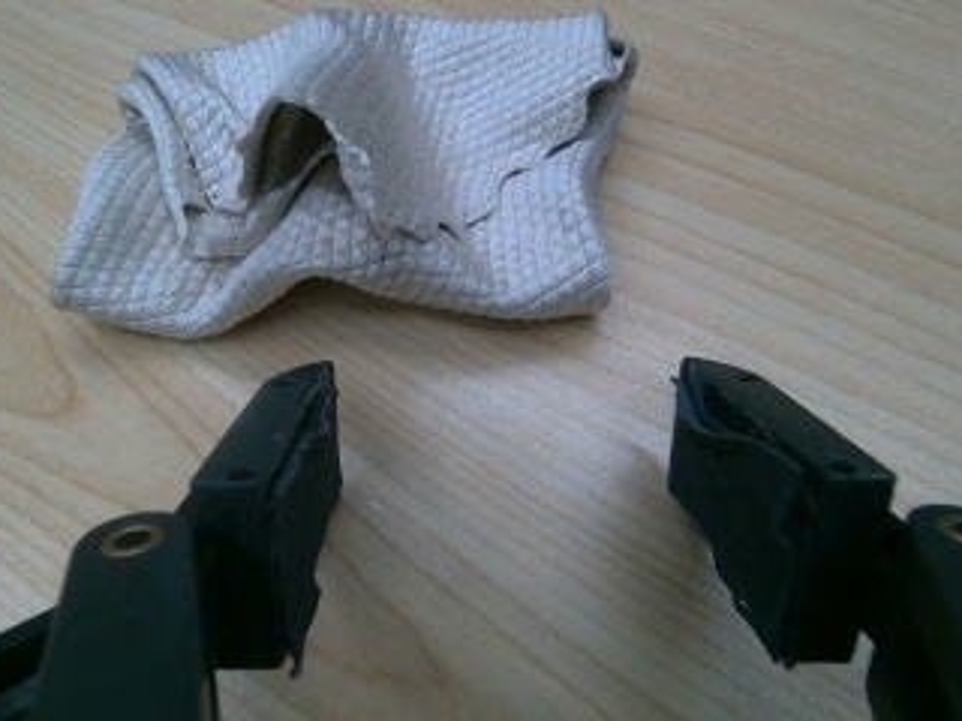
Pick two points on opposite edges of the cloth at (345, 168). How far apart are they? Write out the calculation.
Actual size ≈ 9.9 cm
Edge pixels: (82, 183), (601, 155)
Apparent size = √((601 − 82)² + (183 − 155)²) = 520 px
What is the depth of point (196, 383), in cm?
11.8
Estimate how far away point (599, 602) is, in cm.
9.7
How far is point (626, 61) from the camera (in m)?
0.14
